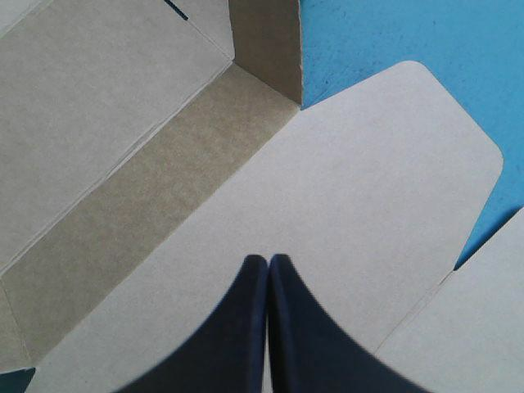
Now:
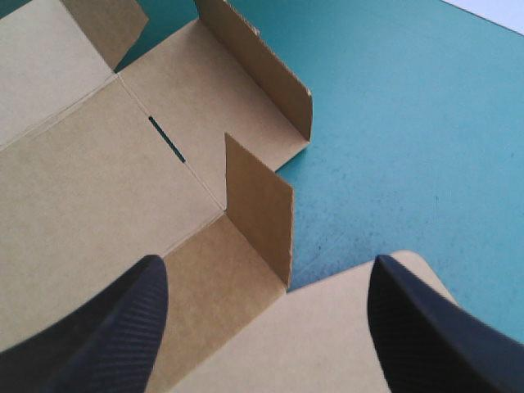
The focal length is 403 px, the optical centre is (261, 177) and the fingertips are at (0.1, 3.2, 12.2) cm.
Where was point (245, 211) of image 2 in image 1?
[253, 47]
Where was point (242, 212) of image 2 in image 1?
[250, 50]
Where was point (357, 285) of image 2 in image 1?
[365, 94]
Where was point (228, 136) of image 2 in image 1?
out of view
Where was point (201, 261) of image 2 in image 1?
[217, 104]
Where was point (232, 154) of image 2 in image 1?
out of view
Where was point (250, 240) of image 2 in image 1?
[262, 77]
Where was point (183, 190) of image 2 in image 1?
[190, 46]
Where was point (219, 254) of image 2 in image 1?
[234, 94]
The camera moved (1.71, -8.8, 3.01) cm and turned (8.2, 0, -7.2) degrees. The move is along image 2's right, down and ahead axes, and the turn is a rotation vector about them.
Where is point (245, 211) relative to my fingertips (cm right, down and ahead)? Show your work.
In image 1: (253, 47)
Lens distortion: small
With the camera's turn undone = (253, 47) rotated by (-8.2, 0, 7.2) degrees = (266, 108)
Shift in y = 108 − 211 = -103 px
Pixels from centre = 108 − 177 = -69 px
Depth = (focal length × move down − pixels from centre × move ahead) ÷ shift = (403 × (-8.8) − (-69) × 3.01) ÷ (-103) = (-3546.4 − (-207.69)) ÷ (-103) = -3338.71 ÷ (-103) = 32.4 cm
Right of the camera = (x − centre x) × depth ÷ focal length = (245 − 261) × 32.4 ÷ 403 = -1.3 cm
Down from the camera = (y − centre y) × depth ÷ focal length = (211 − 177) × 32.4 ÷ 403 = 2.7 cm
Offset = (right, down, depth) − fingertips = (-1.3, 2.7, 32.4) − (0.1, 3.2, 12.2) = (-1.4, -0.5, 20.2) cm
If I closed now, would that point be between the fingertips? no
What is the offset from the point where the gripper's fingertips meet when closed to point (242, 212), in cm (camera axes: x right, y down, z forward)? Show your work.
In image 1: (250, 50)
Lens distortion: small
With the camera's turn undone = (250, 50) rotated by (-8.2, 0, 7.2) degrees = (262, 111)
Shift in y = 111 − 212 = -101 px
Pixels from centre = 111 − 177 = -66 px
Depth = (focal length × move down − pixels from centre × move ahead) ÷ shift = (403 × (-8.8) − (-66) × 3.01) ÷ (-101) = (-3546.4 − (-198.66)) ÷ (-101) = -3347.74 ÷ (-101) = 33.1 cm
Right of the camera = (x − centre x) × depth ÷ focal length = (242 − 261) × 33.1 ÷ 403 = -1.6 cm
Down from the camera = (y − centre y) × depth ÷ focal length = (212 − 177) × 33.1 ÷ 403 = 2.9 cm
Offset = (right, down, depth) − fingertips = (-1.6, 2.9, 33.1) − (0.1, 3.2, 12.2) = (-1.7, -0.3, 20.9) cm
If I closed now, would that point be between the fingertips? no
